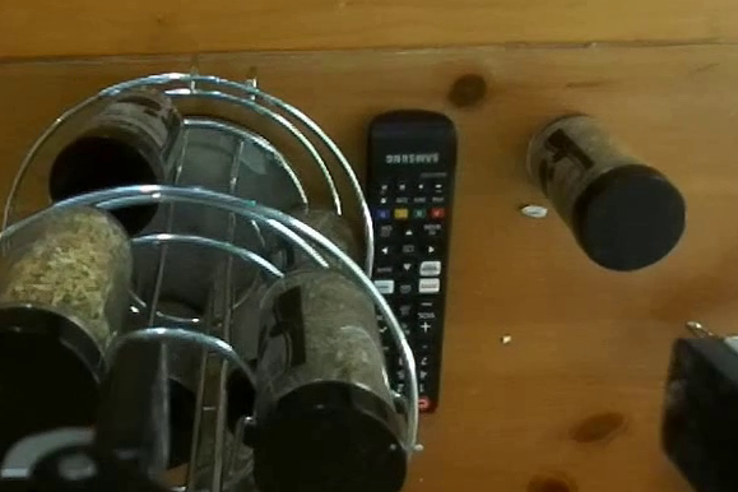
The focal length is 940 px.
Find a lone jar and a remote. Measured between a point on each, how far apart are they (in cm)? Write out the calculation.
Lone jar: pixel (604, 193), depth ≈ 38.3 cm
Remote: pixel (413, 238), depth ≈ 46.4 cm
Offset across the image ≈ 6.6 cm
Depth offset = 46.4 − 38.3 = 8.1 cm
Straight-line distance = √(offset across the image² + depth offset²) = √(6.6² + 8.1²) = 10.4 cm
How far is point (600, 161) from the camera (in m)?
0.397
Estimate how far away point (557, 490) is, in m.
0.552
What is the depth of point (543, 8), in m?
0.436
